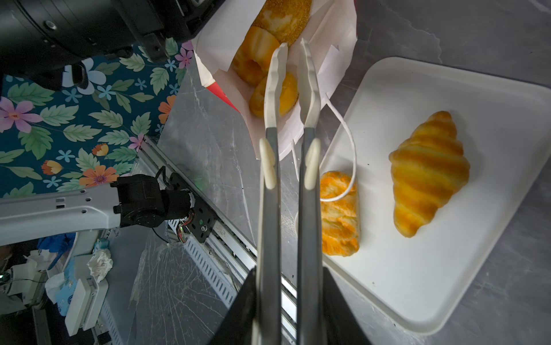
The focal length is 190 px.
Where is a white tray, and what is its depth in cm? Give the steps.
Position in the image: (414, 276)
Endpoints: (407, 329), (460, 70)
Span in the image = √((460 - 407)² + (329 - 70)²) = 264 px
Actual span ≈ 32.1 cm
Depth = focal length × actual span / span in the image = 190 × 32.1 / 264 = 23.1 cm
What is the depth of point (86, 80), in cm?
18.0
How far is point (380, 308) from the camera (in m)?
0.257
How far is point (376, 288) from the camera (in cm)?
27.0
